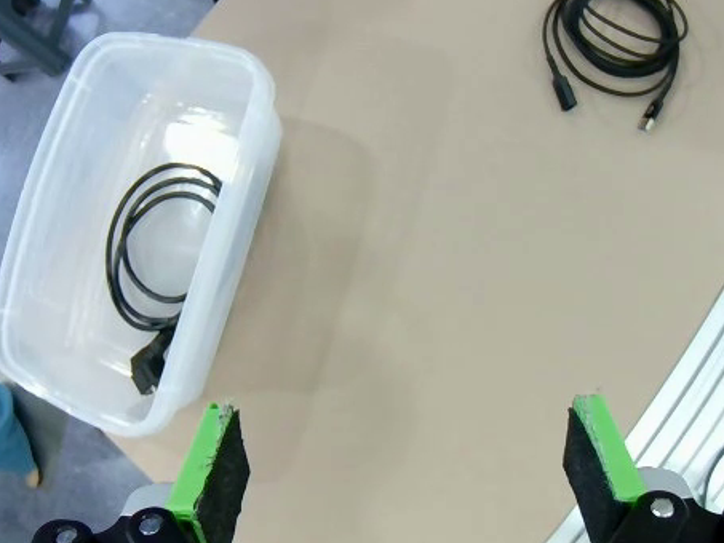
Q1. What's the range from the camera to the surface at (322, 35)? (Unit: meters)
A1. 0.564 m.

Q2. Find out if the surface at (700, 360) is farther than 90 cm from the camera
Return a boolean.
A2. False

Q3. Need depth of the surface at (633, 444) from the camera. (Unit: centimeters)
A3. 58.7 cm.

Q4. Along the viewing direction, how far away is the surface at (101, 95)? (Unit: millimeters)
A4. 515 mm.

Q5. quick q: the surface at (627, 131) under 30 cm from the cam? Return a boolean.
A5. False

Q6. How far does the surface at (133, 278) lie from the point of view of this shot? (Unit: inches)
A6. 21.1 in.

